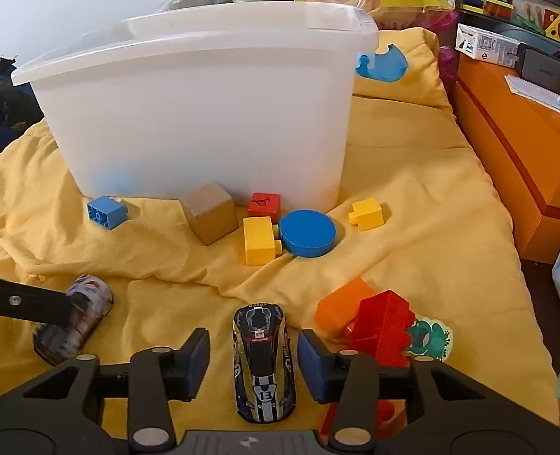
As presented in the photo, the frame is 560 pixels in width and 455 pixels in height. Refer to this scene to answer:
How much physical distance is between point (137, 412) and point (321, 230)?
0.602ft

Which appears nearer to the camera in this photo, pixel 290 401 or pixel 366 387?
pixel 366 387

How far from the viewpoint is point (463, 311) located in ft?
0.591

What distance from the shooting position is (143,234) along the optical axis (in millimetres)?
242

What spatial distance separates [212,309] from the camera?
18.9cm

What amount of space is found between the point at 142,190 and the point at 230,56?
0.464ft

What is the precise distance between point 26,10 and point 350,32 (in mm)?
1095

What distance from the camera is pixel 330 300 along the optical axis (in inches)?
7.01

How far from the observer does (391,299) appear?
15.5cm

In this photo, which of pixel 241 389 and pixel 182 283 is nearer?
pixel 241 389

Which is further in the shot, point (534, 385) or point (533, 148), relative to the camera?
point (533, 148)

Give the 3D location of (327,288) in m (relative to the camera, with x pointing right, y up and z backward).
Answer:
(0.029, -0.036, -0.201)

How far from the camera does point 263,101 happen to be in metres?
0.196

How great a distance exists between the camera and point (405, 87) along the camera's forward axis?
37.9 cm

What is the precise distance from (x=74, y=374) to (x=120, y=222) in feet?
0.654

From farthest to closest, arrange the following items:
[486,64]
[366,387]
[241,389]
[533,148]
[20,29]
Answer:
[20,29] > [486,64] > [533,148] > [241,389] > [366,387]

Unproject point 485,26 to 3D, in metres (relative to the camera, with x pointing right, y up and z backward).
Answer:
(0.306, 0.302, -0.374)

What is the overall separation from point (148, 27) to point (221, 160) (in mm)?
213

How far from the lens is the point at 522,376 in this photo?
140 millimetres

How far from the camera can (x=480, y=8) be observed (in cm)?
37.2

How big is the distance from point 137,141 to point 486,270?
26.1 cm

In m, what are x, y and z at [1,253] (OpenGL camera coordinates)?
(-0.240, -0.017, -0.225)

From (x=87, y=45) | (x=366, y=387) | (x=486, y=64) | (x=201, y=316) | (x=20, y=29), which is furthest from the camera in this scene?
(x=20, y=29)
